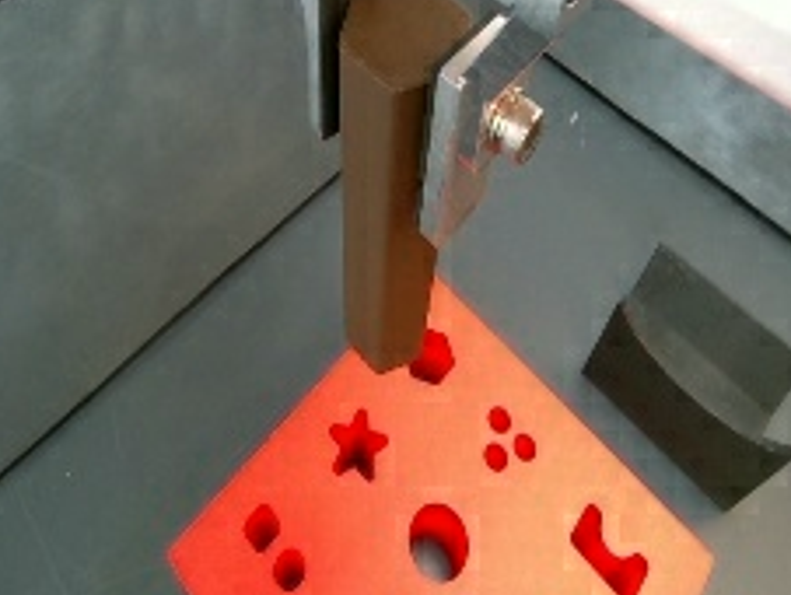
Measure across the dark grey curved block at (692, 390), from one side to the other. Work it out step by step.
Real span: about 11.0 cm
Opposite edges: (653, 440), (752, 318)
Span in the image = sqrt((752 - 653)^2 + (440 - 318)^2) = 157 px
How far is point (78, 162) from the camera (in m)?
0.38
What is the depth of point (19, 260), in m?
0.37
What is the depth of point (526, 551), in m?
0.32
